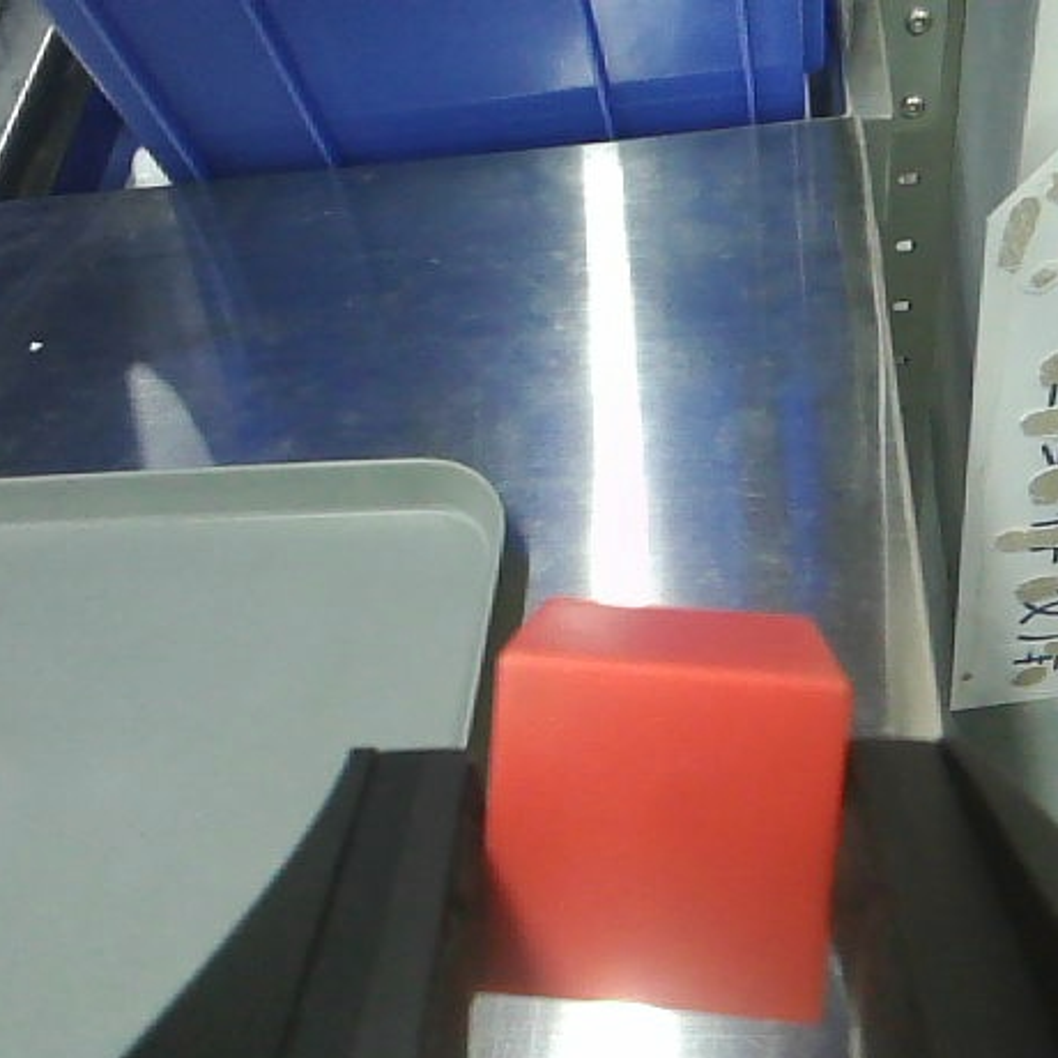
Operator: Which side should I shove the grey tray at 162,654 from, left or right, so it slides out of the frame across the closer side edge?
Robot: Right
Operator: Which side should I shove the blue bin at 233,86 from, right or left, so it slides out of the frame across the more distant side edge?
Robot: Left
